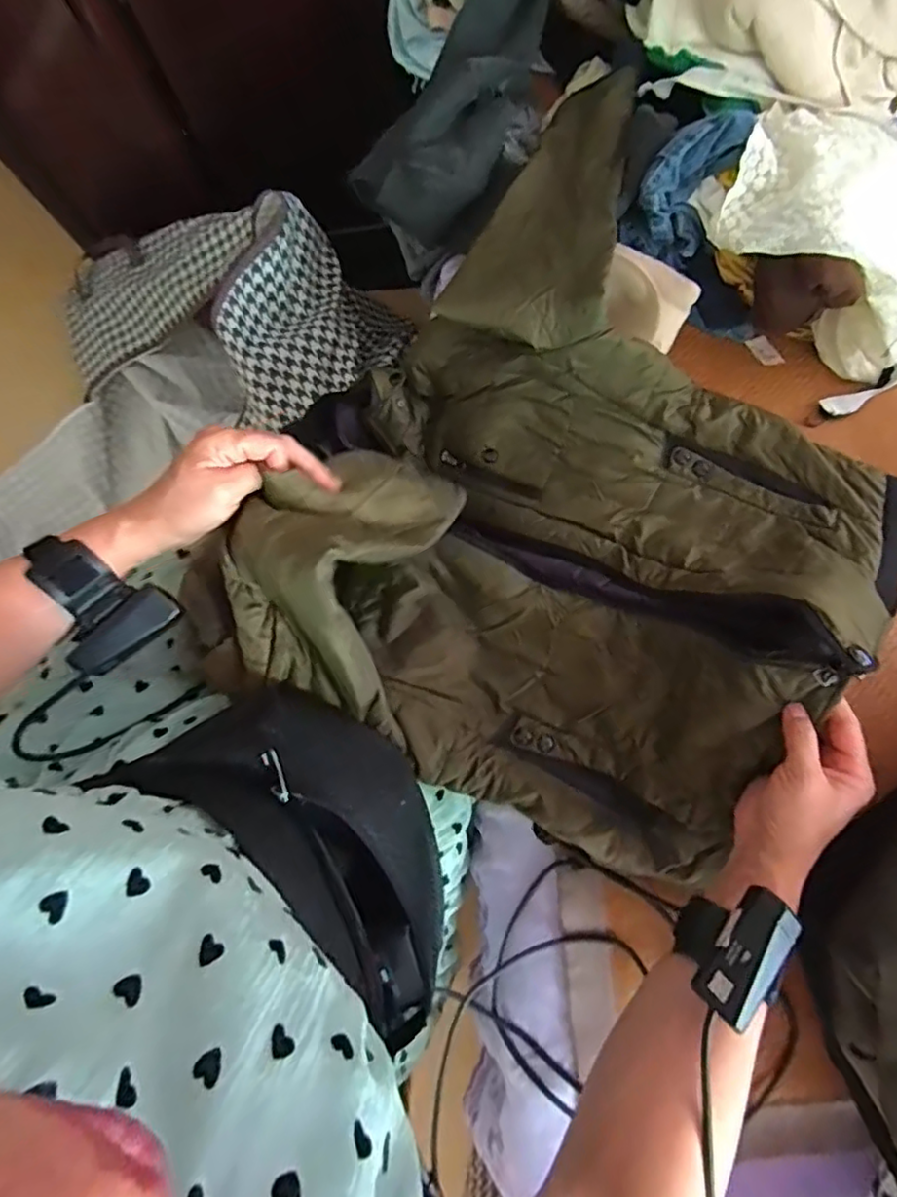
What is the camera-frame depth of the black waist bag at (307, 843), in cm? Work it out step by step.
Opposite edges: (119, 763), (425, 1029)
Real size across the view: about 28.5 cm
Size in the image = sqrt((425 - 119)^2 + (1029 - 763)^2) = 405 px
Focal length: about 600 px
Distance = focal length * real size / size in the image = 600 * 28.5 / 405 = 42.2 cm
